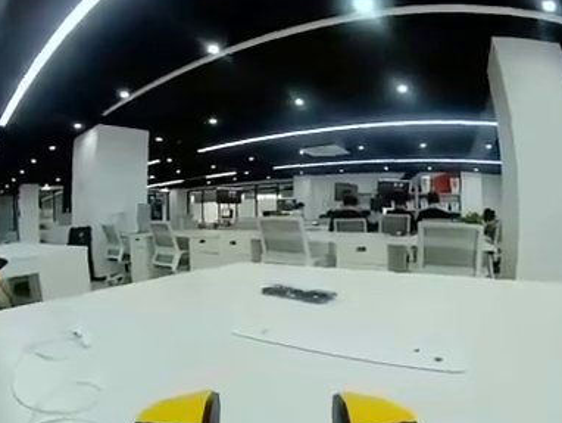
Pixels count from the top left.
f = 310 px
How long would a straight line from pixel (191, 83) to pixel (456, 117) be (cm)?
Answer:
386.1 centimeters.
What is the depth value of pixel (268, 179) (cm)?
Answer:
514.1 centimeters.
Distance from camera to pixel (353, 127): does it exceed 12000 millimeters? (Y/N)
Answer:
N.
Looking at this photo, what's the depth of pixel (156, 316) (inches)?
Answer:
19.3 inches.
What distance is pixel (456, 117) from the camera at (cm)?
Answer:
406.9 centimeters.
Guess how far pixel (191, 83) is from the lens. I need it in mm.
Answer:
3936 millimeters.
